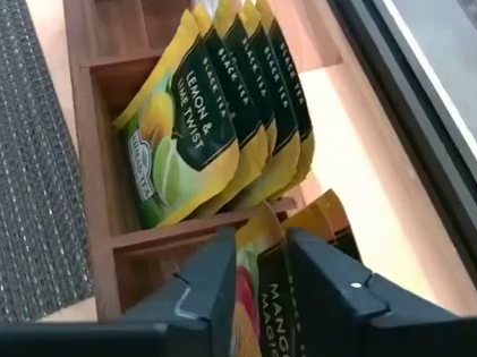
From where the picture was taken, the yellow-red mango packet seen at <262, 305> is about 10.8 centimeters away.
To line the gripper up with the yellow-red mango packet seen at <262, 305> in its own frame, it must move 1.5 centimeters down.
Laterally, the yellow-red mango packet seen at <262, 305> lies away from the gripper tips by 0.2 centimeters to the left.
